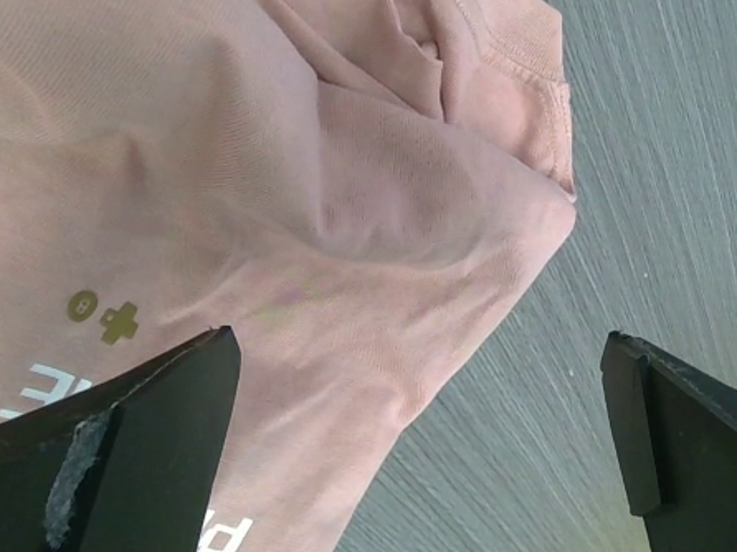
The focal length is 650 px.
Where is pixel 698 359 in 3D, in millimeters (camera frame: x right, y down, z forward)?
(197, 50, 369)

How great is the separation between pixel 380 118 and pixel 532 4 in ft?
0.318

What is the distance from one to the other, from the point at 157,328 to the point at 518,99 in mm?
149

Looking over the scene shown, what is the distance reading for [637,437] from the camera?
12.8 centimetres

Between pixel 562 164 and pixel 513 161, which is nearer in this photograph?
pixel 513 161

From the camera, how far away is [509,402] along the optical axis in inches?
11.43

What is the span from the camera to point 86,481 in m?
0.090

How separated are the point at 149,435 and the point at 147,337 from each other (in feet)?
0.259

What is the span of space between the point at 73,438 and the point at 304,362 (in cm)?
10.7

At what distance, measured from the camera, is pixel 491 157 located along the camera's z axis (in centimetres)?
17.5

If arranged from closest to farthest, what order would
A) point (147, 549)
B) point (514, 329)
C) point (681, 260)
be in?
point (147, 549) → point (514, 329) → point (681, 260)

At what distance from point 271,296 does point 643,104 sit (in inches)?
7.78

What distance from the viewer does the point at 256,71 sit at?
0.425 feet

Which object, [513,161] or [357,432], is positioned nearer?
[513,161]

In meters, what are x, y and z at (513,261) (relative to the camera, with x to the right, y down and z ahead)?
(0.042, -0.004, 0.185)

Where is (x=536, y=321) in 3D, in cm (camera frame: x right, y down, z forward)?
(7.5, 2.0, 28.4)

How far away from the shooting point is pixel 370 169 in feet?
0.528

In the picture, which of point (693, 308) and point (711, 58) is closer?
point (711, 58)

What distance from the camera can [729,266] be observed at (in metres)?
0.359

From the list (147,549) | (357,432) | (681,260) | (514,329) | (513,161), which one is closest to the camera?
(147,549)

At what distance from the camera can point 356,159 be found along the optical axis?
0.525 ft

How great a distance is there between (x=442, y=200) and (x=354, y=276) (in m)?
0.034

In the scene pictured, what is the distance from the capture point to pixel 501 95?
0.763 ft
